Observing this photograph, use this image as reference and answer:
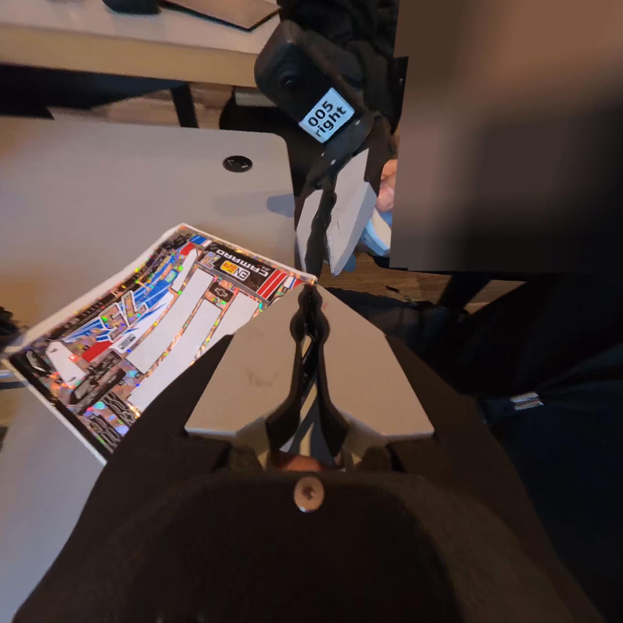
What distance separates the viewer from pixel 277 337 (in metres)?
0.094

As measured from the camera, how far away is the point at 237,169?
0.312 m

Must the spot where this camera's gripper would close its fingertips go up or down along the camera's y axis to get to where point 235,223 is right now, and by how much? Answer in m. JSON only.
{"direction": "up", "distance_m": 0.076}

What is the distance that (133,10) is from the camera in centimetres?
29.9

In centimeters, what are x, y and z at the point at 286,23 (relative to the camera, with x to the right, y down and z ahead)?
(-1.7, -19.1, 17.3)

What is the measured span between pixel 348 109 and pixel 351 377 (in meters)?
0.235

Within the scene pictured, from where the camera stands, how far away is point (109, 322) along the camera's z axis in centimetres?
19.3

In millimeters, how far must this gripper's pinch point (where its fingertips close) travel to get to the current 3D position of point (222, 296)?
69

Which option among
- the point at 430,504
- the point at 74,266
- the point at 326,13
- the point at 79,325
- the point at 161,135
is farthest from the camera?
the point at 326,13

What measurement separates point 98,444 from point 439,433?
193 mm

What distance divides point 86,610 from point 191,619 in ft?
0.051

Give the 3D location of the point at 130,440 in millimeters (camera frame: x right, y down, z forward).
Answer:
(-43, 31, 63)

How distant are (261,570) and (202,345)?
6.03 inches

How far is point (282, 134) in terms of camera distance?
76.2cm

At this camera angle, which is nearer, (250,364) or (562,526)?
(250,364)

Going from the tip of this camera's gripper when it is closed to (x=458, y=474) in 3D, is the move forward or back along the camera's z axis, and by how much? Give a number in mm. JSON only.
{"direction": "back", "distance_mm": 96}

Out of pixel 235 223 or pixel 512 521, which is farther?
pixel 235 223

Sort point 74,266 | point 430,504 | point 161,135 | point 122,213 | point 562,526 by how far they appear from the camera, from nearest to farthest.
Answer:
point 430,504 < point 562,526 < point 74,266 < point 122,213 < point 161,135

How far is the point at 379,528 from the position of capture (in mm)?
45

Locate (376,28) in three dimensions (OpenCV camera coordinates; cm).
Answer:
(17.1, -73.8, 68.2)

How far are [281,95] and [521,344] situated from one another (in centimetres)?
25.7

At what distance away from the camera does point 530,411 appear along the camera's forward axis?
0.533ft

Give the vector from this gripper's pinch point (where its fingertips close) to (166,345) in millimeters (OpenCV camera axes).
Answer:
(-101, 39, 30)

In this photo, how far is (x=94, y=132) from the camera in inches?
12.41

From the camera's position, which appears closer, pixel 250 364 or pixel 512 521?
pixel 512 521

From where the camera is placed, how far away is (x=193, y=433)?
64 millimetres
